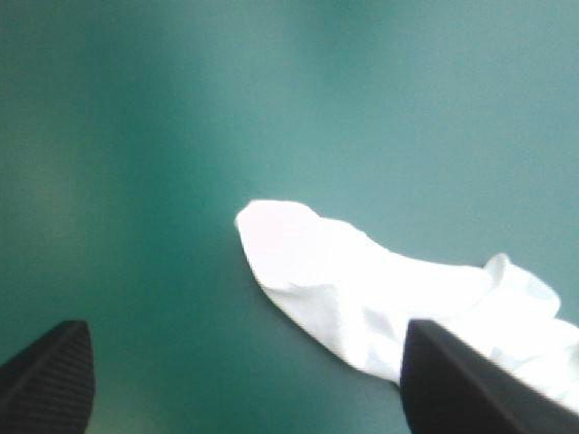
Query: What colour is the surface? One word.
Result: Green
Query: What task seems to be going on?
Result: Handling a piece of cloth
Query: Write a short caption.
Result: A crumpled white cloth lies on a plain green surface near two dark gripper fingers.
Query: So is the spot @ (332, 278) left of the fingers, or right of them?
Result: For the spot @ (332, 278), it's right.
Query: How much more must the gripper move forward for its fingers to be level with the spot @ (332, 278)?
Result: 7.9 in in the pointing direction.
